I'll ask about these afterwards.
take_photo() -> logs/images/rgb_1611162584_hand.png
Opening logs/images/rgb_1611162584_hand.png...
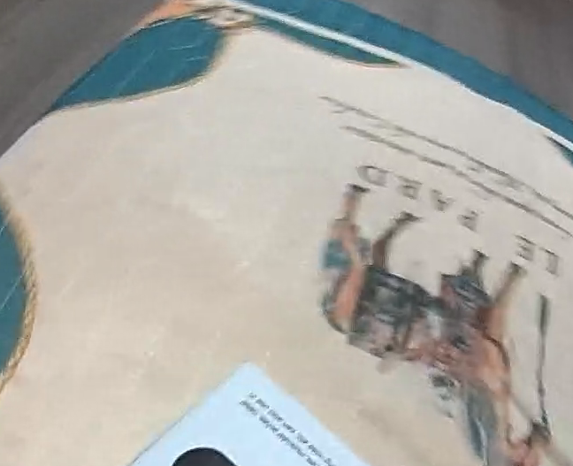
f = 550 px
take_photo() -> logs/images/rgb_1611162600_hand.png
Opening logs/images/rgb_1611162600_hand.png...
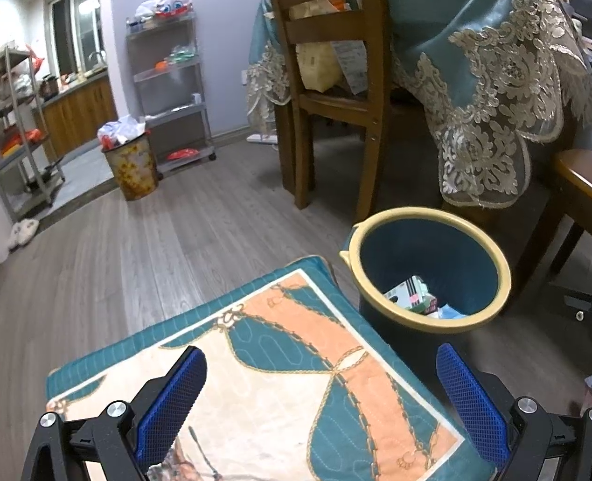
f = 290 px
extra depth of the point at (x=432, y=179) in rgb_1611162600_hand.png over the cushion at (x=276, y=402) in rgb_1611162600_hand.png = 84.3 cm
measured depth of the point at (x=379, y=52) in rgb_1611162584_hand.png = 32.2 cm
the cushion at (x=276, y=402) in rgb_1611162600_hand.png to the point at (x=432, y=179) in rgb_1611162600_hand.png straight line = 113.7 cm
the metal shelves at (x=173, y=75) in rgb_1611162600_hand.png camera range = 124.8 cm
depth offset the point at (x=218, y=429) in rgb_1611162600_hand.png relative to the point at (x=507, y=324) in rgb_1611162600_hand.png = -28.8 cm
